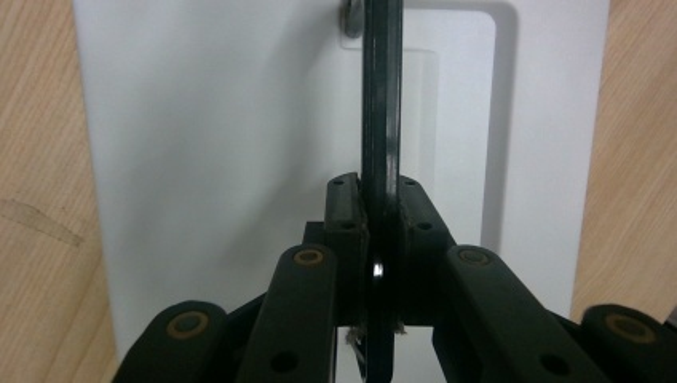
What's the depth of the lid located at (216, 160) in this frame?
a. 3.1 inches
b. 5.6 inches
Answer:
b
What's the distance between pixel (374, 205) and the lid located at (216, 160)?
a. 1.7 inches
b. 3.3 inches
c. 0.4 inches
d. 0.8 inches
Answer:
b
What's the as-the-crow-flies distance from pixel (237, 254) to pixel (316, 257)?
a. 1.8 inches
b. 0.9 inches
c. 3.4 inches
Answer:
c
is the camera less than 2 inches away from pixel (374, 205)
a. No
b. Yes
Answer:
a
How far back from the lens is pixel (316, 257)?
a. 13.3 inches
b. 6.2 inches
c. 2.9 inches
d. 28.3 inches
Answer:
c
